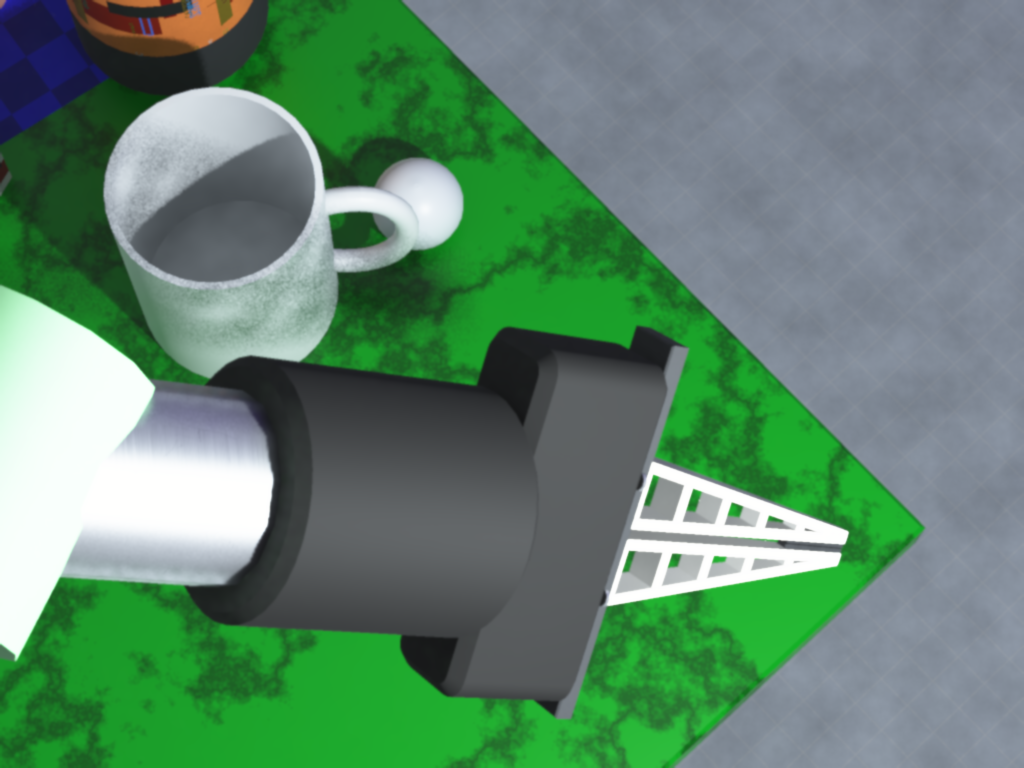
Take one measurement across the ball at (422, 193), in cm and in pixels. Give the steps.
Actual size ≈ 3.9 cm
Opposite edges: (402, 160), (448, 237)
Size in pixels = √((448 - 402)² + (237 - 160)²) = 90 px
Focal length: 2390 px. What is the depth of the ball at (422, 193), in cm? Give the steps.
Distance = focal length × actual size / size in pixels = 2390 × 3.9 / 90 = 103.6 cm
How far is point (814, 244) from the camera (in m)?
1.990
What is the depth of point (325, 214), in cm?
95.5
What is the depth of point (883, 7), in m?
2.059
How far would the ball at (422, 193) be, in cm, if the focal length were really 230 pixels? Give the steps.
Distance = focal length × actual size / size in pixels = 230 × 3.9 / 90 = 10.0 cm
